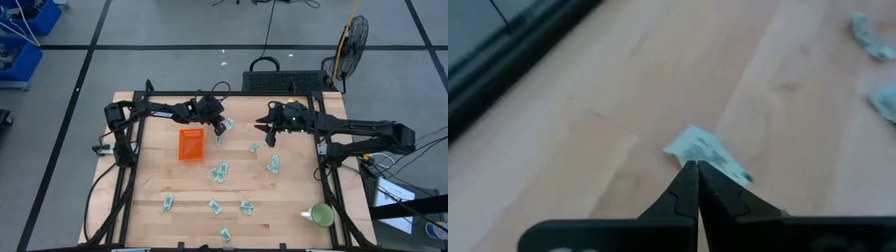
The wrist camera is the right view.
- TCP advance needed to reach the sachet at 704,148: 2.1 inches
- the sachet at 704,148 left or right of hand: Right
